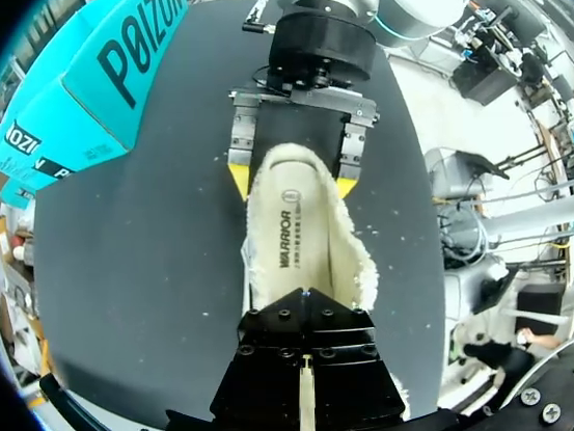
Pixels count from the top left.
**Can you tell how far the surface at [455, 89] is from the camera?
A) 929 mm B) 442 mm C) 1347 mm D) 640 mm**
C)

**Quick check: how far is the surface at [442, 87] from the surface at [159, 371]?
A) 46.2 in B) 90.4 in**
B)

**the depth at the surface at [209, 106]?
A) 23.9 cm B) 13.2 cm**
A)

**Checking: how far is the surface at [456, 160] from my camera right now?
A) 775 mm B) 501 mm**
A)

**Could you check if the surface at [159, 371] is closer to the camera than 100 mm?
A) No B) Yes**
A)

